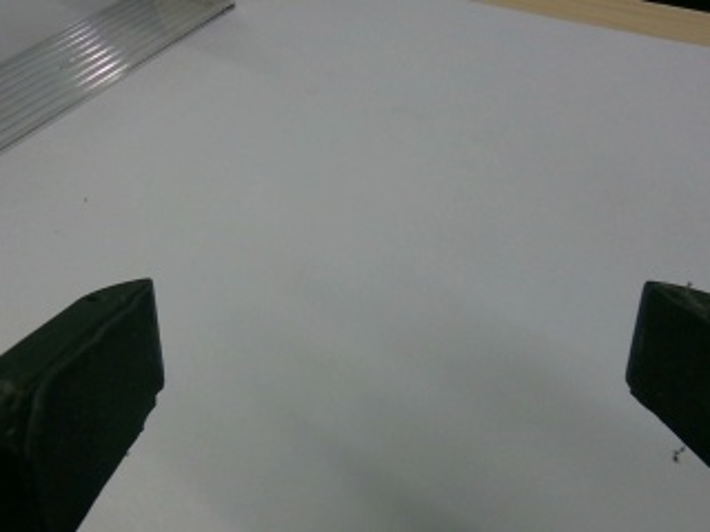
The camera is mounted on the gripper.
Q1. In three-dimensional space, how far apart are the point at (382, 36) and the point at (12, 295), in centimetres? Return JSON.
A1. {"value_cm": 26.5}

Q2. Depth ordering question: the point at (309, 338) in front of the point at (382, 36) relative to the camera? Return JSON.
A2. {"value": true}

Q3. Estimate the distance that separates the point at (369, 375) and the point at (684, 244). (Unit: centimetres) Return JSON.
A3. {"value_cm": 14.4}

Q4. Checking: how far is the point at (369, 375) from my camera right now, in centimetres? Return JSON.
A4. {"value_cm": 17.8}

